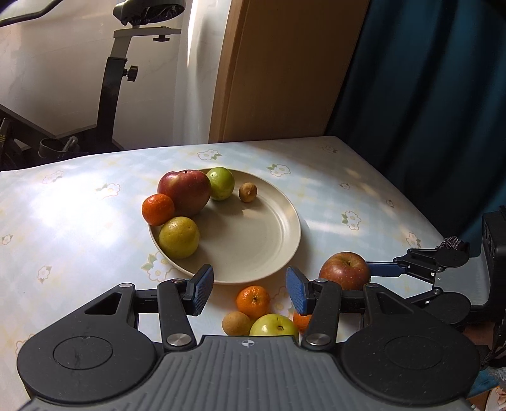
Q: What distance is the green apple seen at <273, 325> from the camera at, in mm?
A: Roughly 196 millimetres
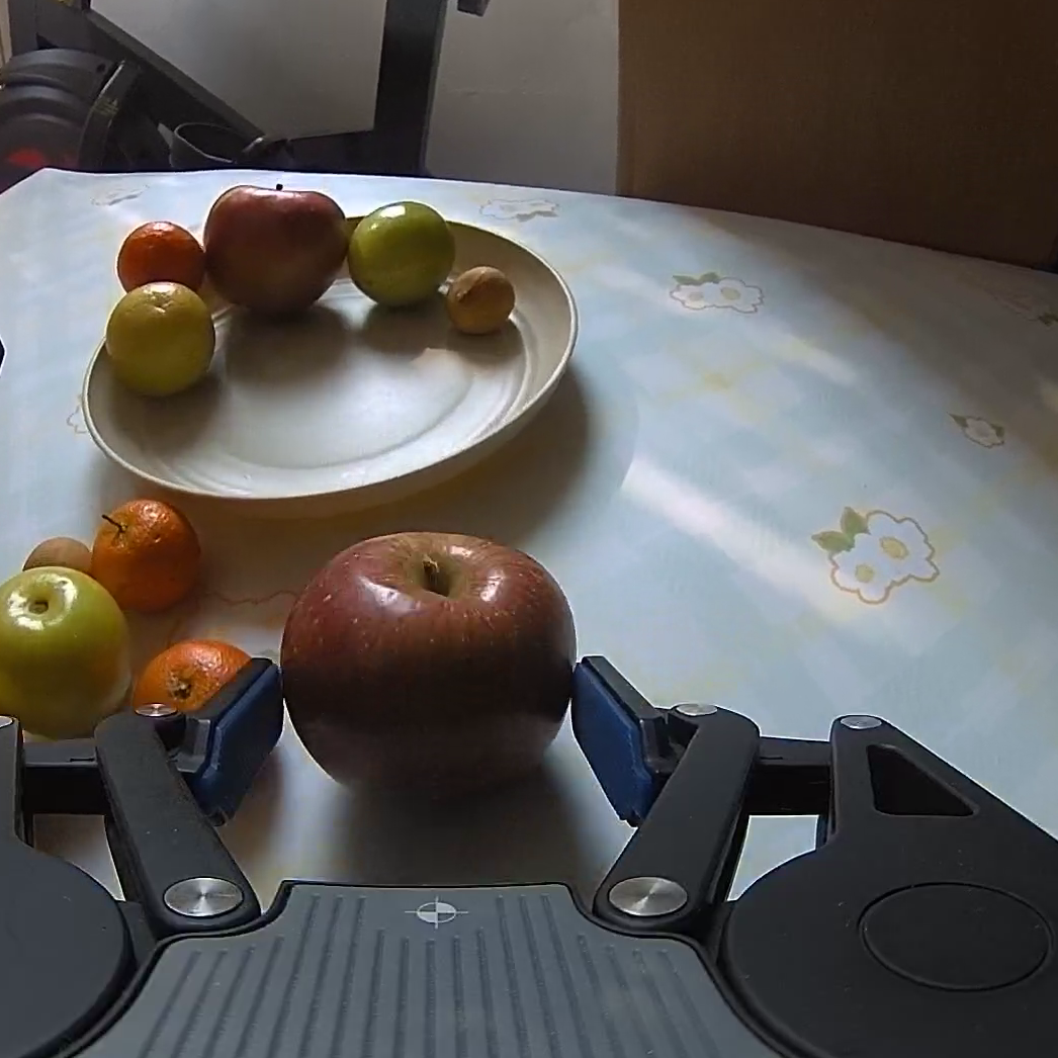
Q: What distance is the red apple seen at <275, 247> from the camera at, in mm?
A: Roughly 302 millimetres
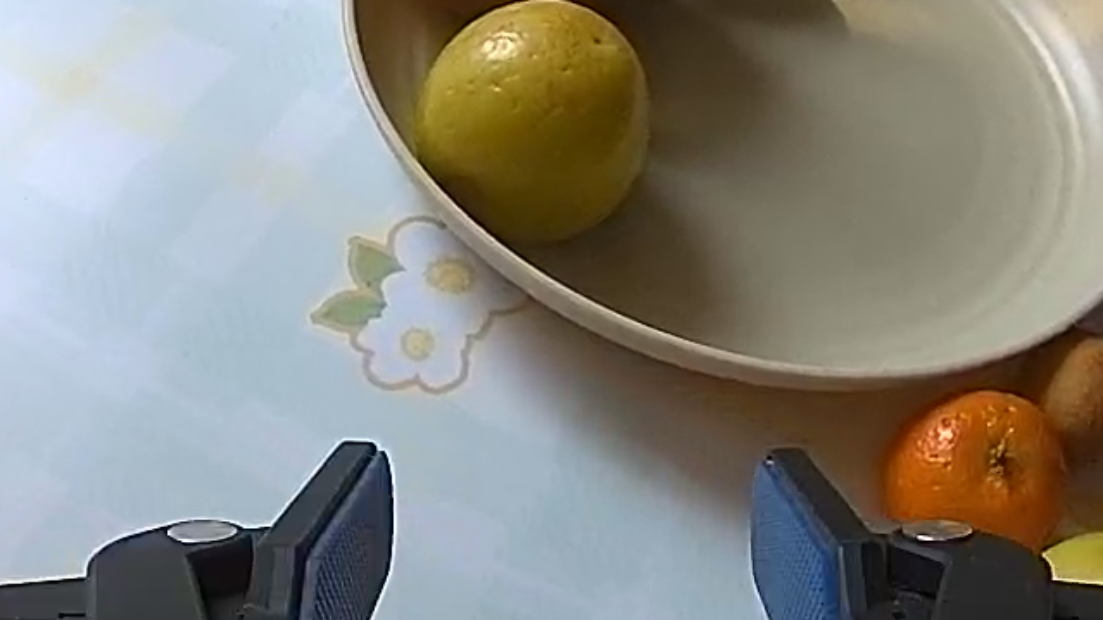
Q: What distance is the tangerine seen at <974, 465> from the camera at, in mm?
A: Roughly 224 millimetres
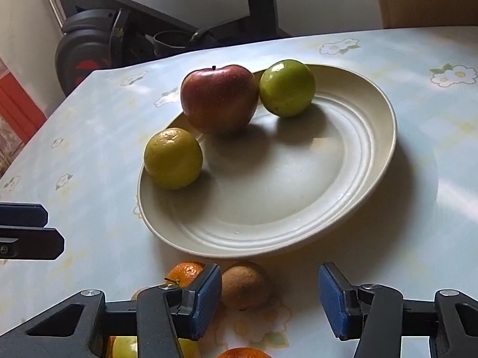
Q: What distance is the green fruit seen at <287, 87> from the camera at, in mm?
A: Roughly 267 millimetres
